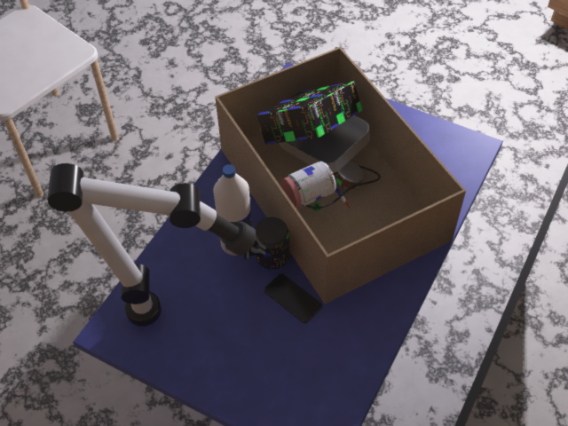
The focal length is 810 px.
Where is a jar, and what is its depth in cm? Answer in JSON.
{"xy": [273, 241], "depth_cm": 202.9}
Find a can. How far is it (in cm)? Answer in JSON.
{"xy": [349, 175], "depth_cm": 224.2}
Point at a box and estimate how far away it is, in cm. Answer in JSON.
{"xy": [309, 114], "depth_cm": 208.9}
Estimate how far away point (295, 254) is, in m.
2.125
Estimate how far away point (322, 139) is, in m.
2.320
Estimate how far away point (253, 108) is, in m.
2.309
